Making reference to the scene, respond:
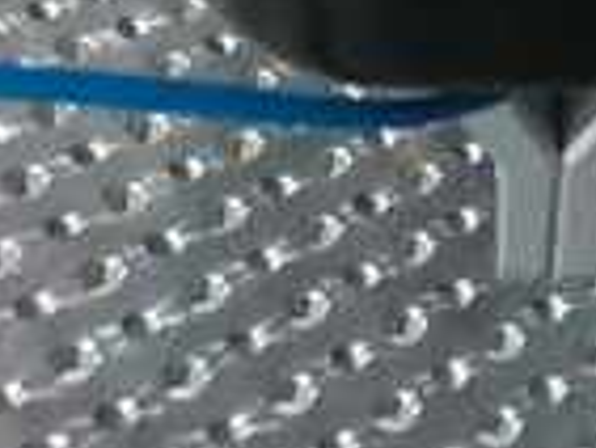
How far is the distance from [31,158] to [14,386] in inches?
2.14

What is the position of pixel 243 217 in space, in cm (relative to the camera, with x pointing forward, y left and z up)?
(27.1, 1.1, 0.1)

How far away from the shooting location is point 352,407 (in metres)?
0.244

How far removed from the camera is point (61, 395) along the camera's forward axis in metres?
0.240

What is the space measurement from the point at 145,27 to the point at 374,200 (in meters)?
0.071

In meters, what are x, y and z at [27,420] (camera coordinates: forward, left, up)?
(0.237, 0.047, -0.035)

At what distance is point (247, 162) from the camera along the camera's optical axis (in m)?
0.279

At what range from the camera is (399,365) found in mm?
251

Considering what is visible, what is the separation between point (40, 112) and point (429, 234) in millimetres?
87

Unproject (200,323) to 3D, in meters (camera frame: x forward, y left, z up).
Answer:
(0.253, 0.018, -0.019)

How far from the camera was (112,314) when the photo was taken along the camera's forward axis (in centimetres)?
25.2

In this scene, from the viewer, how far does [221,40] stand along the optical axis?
0.995 feet

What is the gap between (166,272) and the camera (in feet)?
0.851

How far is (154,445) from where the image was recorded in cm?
23.6

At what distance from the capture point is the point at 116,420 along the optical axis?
9.42 inches
